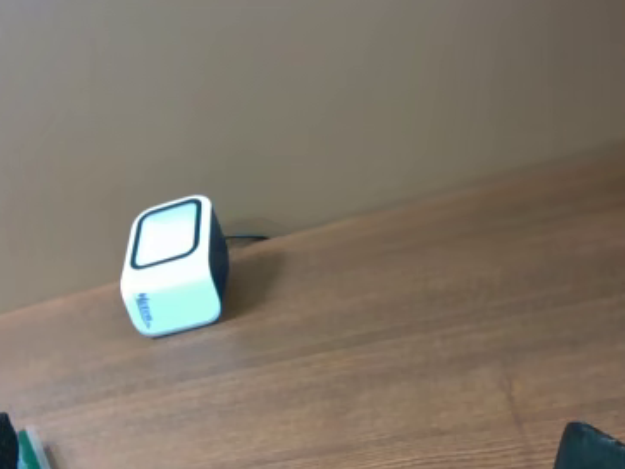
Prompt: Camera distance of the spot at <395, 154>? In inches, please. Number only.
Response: 23.8

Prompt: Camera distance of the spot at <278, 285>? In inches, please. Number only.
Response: 21.3

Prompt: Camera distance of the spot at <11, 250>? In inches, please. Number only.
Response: 25.9

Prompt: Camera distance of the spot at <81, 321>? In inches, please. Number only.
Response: 23.8

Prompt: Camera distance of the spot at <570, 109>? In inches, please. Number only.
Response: 23.0

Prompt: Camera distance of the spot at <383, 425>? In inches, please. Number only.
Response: 13.6

